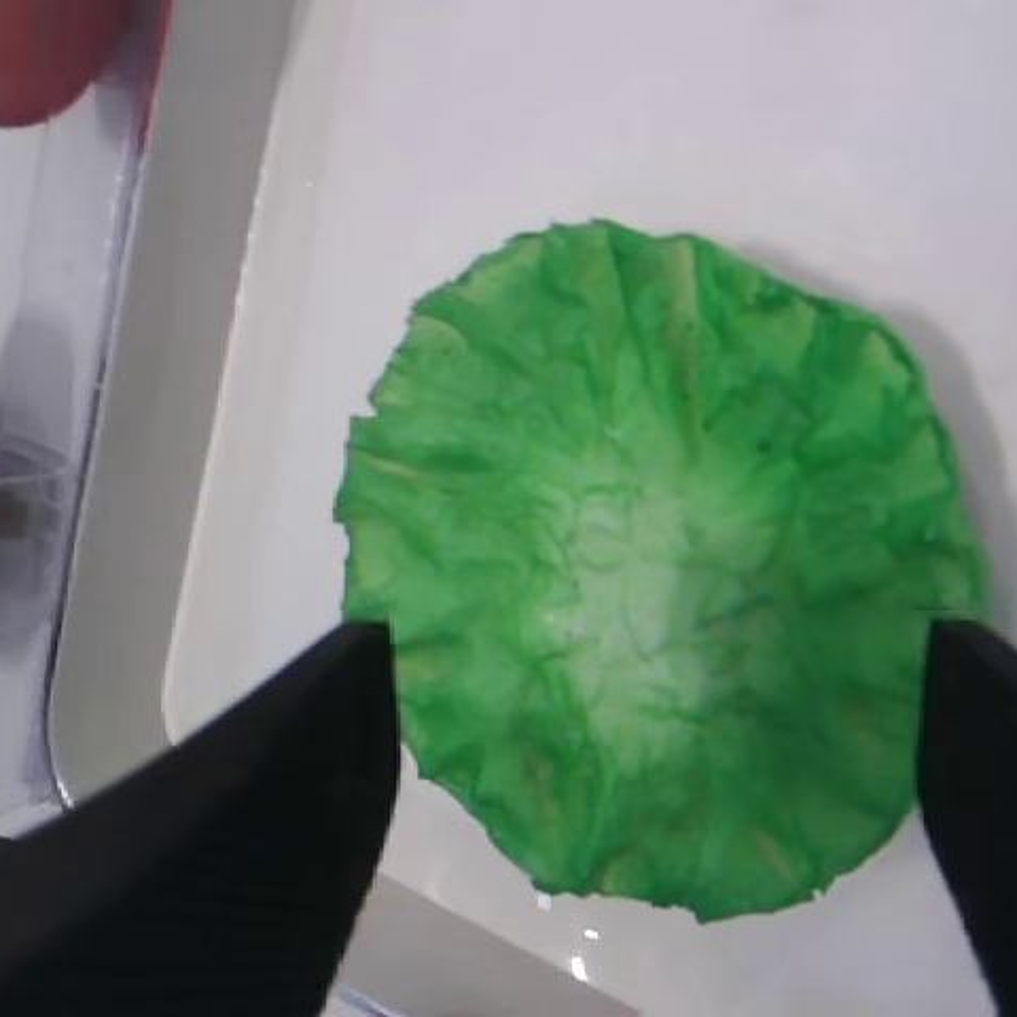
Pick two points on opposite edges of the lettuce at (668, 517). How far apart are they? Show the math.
True size ≈ 10.8 cm
Edge pixels: (533, 881), (761, 269)
Size in the image = √((761 - 533)² + (881 - 269)²) = 653 px
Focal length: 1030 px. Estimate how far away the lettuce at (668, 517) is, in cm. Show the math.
Distance = focal length × true size / size in the image = 1030 × 10.8 / 653 = 17.0 cm
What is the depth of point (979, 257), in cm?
17.9
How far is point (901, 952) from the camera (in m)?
0.19
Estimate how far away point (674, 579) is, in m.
0.18
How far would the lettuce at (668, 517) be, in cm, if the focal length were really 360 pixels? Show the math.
Distance = focal length × true size / size in the image = 360 × 10.8 / 653 = 6.0 cm
